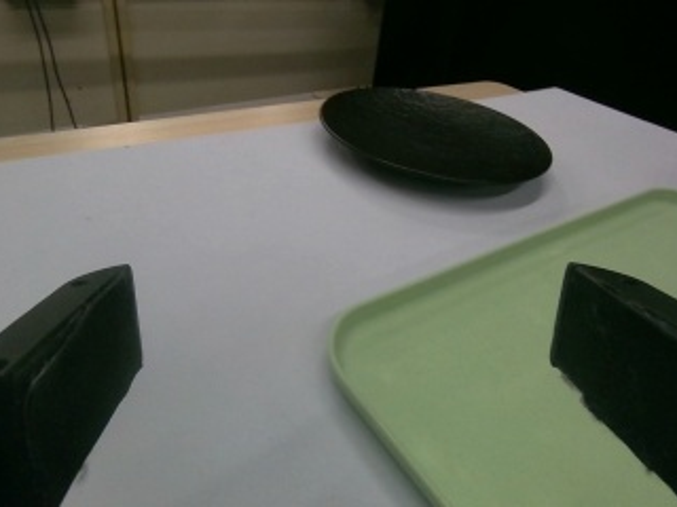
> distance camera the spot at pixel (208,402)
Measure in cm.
19.1
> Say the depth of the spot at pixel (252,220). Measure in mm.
304
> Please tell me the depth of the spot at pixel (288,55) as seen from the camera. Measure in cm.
171.2
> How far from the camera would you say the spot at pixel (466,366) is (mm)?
228
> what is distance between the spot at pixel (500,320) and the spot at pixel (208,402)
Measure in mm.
160
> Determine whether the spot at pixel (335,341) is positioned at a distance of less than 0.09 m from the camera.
no
